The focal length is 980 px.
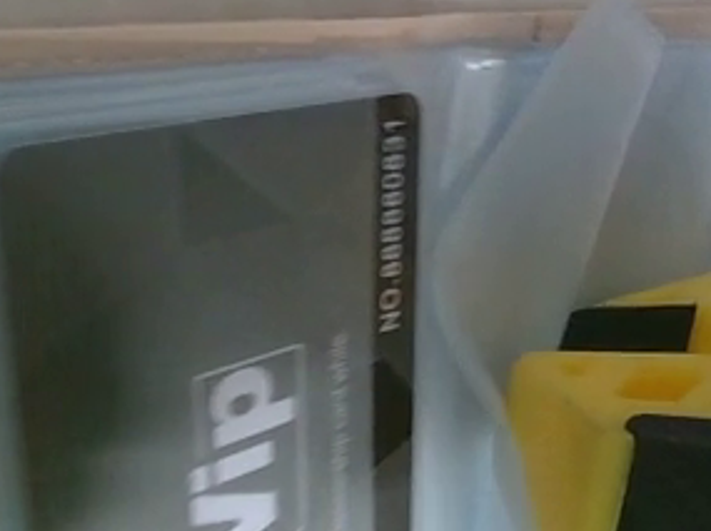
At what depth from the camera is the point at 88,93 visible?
0.094 meters

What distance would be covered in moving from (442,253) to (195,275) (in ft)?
0.132

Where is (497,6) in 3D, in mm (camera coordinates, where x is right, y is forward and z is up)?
(20, 137, 36)

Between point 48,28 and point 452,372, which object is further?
point 452,372

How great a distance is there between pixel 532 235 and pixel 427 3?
41mm

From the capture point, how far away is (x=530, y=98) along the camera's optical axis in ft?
0.469

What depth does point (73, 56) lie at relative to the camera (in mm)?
95

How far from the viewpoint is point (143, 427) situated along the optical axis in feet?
0.346

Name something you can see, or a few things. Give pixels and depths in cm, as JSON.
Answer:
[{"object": "dark card", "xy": [193, 377], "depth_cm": 10.8}]

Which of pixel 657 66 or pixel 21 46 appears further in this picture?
pixel 657 66

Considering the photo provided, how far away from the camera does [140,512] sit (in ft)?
0.354

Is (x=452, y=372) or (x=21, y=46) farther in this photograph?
(x=452, y=372)

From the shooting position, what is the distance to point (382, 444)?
13.1 centimetres

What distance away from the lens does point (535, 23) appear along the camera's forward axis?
0.143 m

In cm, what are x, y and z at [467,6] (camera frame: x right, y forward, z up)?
(1.5, 13.3, 3.5)

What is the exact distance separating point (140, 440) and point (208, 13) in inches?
1.85

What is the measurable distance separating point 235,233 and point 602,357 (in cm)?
5.8

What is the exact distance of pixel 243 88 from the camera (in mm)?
104
